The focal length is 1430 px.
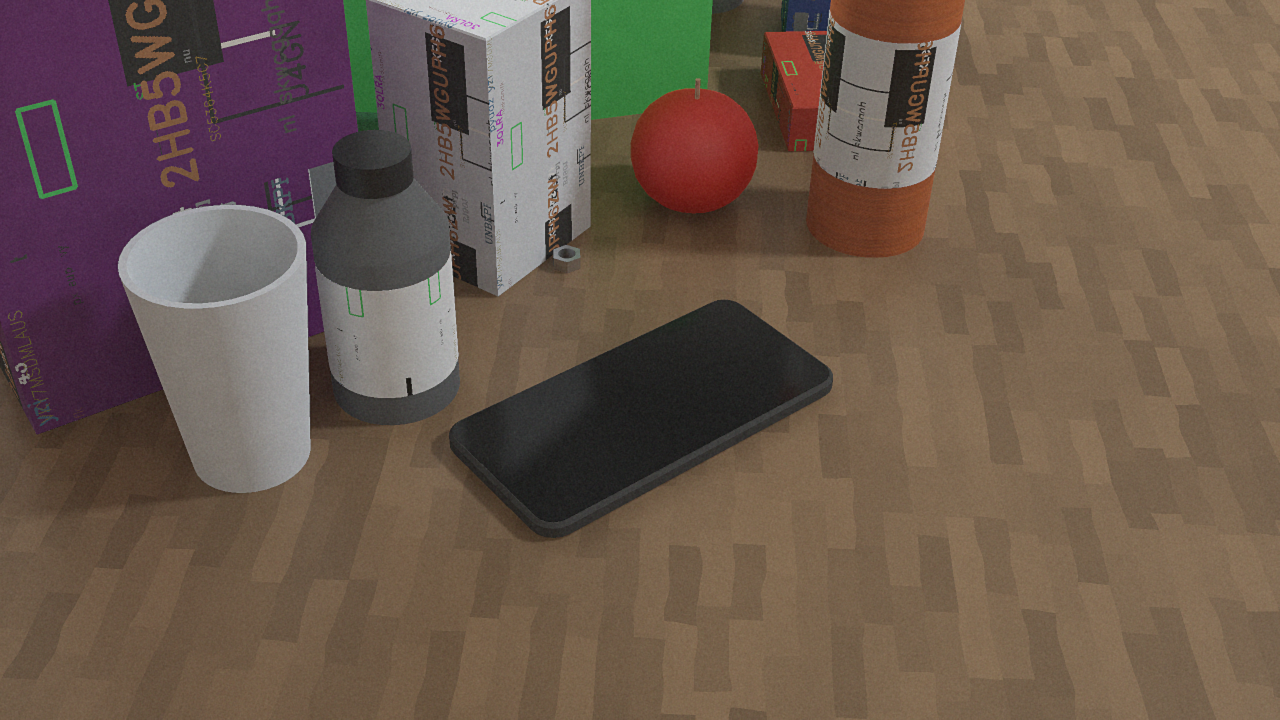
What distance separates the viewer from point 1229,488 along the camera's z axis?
1.914 feet

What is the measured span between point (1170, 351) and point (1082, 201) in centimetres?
12.7

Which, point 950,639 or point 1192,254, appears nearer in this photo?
point 950,639

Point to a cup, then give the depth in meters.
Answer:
(228, 345), 0.513 meters

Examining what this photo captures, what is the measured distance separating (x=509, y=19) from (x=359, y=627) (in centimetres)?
26.1

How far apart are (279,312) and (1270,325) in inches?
17.80

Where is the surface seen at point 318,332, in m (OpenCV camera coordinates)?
(-0.145, -0.012, 0.648)

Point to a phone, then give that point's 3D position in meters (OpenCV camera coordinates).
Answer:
(637, 416), at (-0.001, 0.024, 0.597)

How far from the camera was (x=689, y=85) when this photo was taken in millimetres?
813

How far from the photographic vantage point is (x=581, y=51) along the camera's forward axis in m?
0.655

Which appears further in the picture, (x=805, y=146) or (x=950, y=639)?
(x=805, y=146)

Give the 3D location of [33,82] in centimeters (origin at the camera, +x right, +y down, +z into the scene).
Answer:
(-21.7, -9.9, 51.2)

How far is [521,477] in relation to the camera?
56.7 centimetres

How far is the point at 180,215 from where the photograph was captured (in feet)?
1.785

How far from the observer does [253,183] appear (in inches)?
23.10

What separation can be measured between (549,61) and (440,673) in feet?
0.915

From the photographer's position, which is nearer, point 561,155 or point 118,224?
point 118,224

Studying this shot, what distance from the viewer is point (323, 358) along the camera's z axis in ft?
2.085

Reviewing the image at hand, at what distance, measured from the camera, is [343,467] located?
581mm
